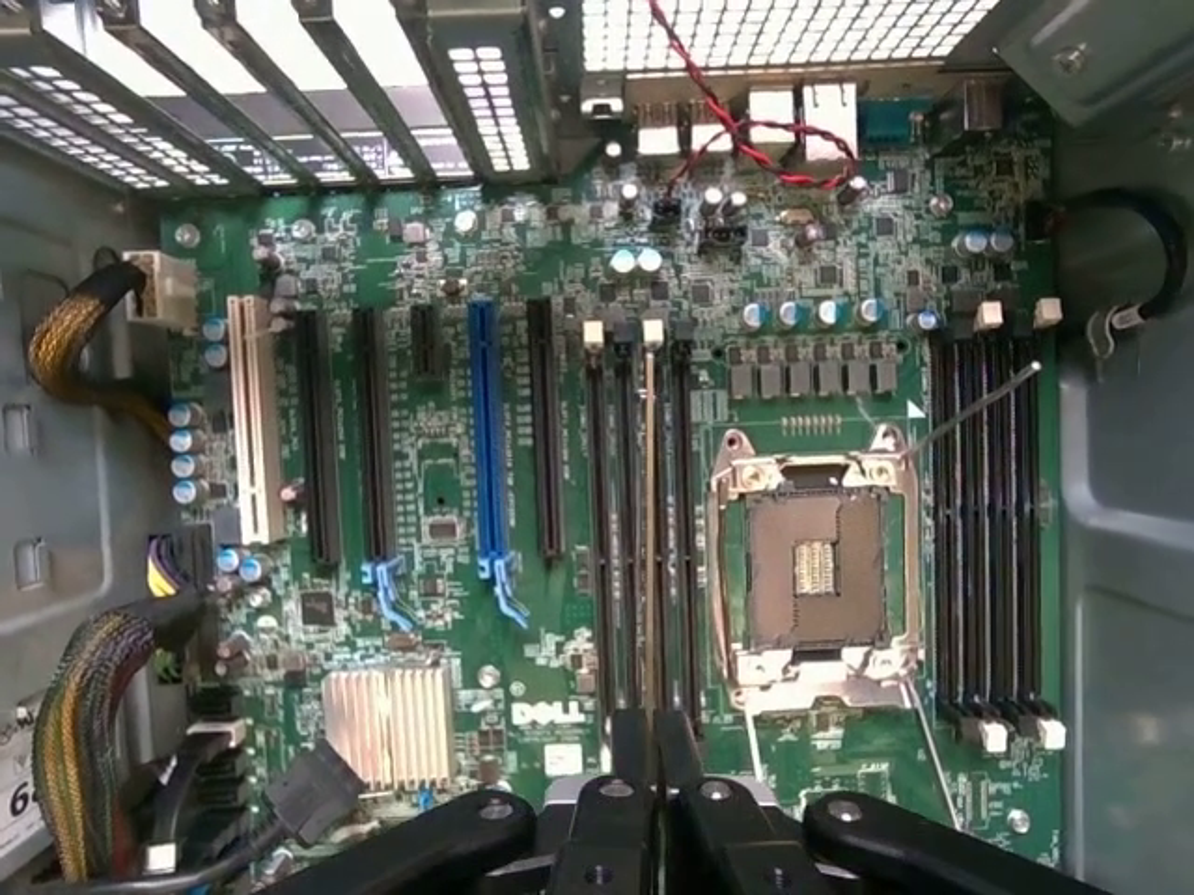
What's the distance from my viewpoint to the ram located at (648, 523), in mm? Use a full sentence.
The ram located at (648, 523) appears at a camera distance of 259 millimeters.
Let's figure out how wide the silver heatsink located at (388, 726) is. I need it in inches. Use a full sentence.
A gripper closing on the silver heatsink located at (388, 726) needs an opening of about 1.8 inches.
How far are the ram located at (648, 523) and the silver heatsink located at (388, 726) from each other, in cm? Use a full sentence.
The ram located at (648, 523) and the silver heatsink located at (388, 726) sit about 12.0 centimeters from each other.
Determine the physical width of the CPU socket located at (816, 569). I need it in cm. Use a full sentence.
The physical width of the CPU socket located at (816, 569) comes out to 7.7 centimeters.
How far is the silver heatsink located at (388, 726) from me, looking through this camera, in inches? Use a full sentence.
From where the picture was taken, the silver heatsink located at (388, 726) is about 10.5 inches away.
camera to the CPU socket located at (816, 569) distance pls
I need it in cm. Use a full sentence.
The CPU socket located at (816, 569) appears at a camera distance of 27.0 centimeters.
